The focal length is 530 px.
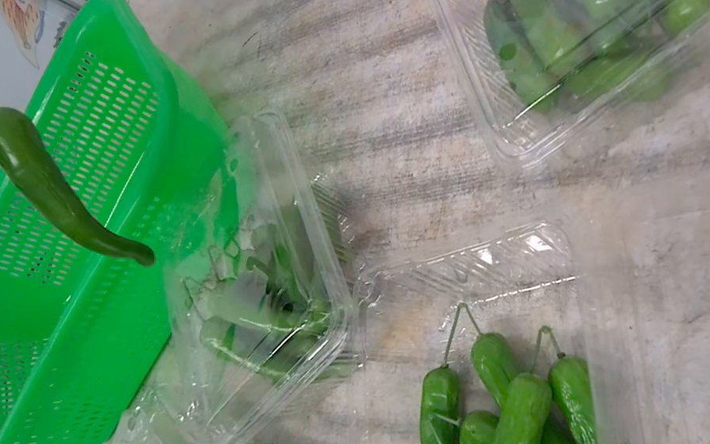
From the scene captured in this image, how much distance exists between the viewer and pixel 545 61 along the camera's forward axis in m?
0.256

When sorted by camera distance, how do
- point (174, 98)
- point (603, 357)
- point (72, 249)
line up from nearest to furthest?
point (603, 357)
point (174, 98)
point (72, 249)

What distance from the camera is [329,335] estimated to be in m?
0.332

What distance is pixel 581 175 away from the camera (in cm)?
26.8

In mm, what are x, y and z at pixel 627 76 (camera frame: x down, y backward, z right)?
(-63, -228, 126)

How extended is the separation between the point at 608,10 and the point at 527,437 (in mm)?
186

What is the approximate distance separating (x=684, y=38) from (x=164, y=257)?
1.174 ft

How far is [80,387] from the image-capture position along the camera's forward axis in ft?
1.529

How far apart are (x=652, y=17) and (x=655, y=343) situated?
13.8cm

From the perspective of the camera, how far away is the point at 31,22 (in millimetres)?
851

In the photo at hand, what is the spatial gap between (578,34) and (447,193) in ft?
0.393

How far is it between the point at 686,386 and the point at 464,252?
0.143 m

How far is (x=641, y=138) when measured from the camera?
24.8 cm

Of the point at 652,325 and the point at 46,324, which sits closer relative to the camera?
the point at 652,325

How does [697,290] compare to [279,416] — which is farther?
[279,416]

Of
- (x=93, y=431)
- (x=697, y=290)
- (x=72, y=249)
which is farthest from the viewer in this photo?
(x=72, y=249)

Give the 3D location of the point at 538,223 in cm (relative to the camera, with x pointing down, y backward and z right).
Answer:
(0.0, -27.8, 10.2)

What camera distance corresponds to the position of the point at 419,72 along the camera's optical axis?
37.9 centimetres

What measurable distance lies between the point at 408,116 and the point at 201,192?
15.7 centimetres

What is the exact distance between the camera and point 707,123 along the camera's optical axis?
0.226m

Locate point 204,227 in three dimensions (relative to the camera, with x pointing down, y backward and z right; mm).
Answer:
(6, -405, -99)

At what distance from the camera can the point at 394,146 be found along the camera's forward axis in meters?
0.376

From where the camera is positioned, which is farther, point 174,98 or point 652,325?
point 174,98
